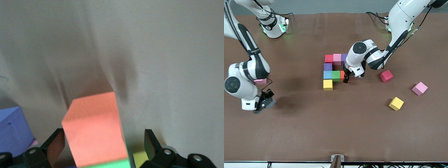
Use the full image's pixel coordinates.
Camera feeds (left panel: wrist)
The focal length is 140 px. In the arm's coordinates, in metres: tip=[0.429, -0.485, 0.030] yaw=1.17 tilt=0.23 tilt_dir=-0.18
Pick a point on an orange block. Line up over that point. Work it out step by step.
Orange block: at (94, 131)
Spot straight below the gripper: (104, 136)
Offset right in the picture ≈ -0.009 m
Offset up in the picture ≈ 0.024 m
Picture right, in the arm's axes = (cos(yaw), sin(yaw)) = (cos(1.17), sin(1.17)) = (0.390, 0.921)
Picture up, in the arm's axes = (-sin(yaw), cos(yaw)) = (-0.921, 0.390)
Move = offset right * picture right + offset up * picture up = -0.009 * (0.390, 0.921) + 0.024 * (-0.921, 0.390) = (-0.026, 0.001) m
Goal = tip + move = (0.429, -0.485) + (-0.026, 0.001) = (0.403, -0.484) m
Distance to move = sqrt((-0.026)^2 + 0.001^2) = 0.026 m
Lined up to begin with (within 0.02 m)? 0.026 >= 0.02, so no
